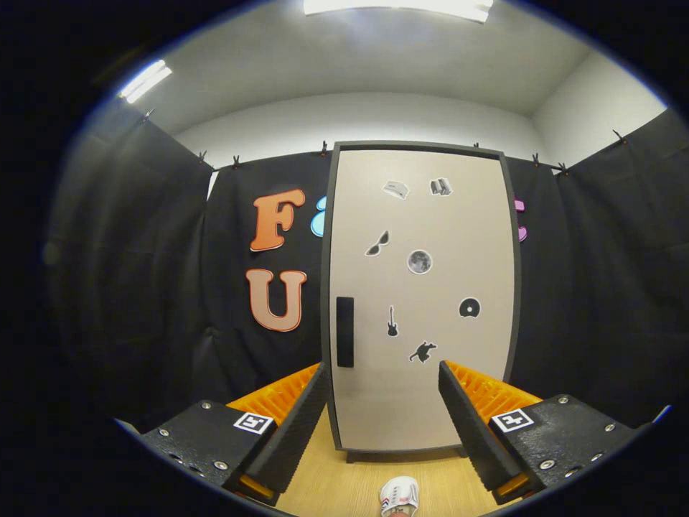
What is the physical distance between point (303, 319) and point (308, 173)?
30.00 inches

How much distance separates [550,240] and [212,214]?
1737 millimetres

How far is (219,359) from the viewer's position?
939 mm

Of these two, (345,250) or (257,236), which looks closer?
(345,250)

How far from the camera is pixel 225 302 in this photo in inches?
40.27

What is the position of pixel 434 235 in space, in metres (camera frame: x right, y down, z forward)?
(0.156, -0.047, 0.389)

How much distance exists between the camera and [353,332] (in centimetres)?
36.6

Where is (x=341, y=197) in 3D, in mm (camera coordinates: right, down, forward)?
(-8, -132, 431)

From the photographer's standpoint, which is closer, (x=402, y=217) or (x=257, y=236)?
(x=402, y=217)

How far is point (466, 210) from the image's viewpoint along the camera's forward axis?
38.4cm

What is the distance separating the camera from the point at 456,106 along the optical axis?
1299 mm

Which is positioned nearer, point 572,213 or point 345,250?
point 345,250

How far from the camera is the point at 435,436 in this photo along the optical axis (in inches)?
13.23

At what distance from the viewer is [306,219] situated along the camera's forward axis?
1007mm

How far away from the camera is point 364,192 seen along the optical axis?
42.5 cm

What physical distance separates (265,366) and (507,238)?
3.524 feet

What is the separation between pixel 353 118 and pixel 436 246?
1472 mm
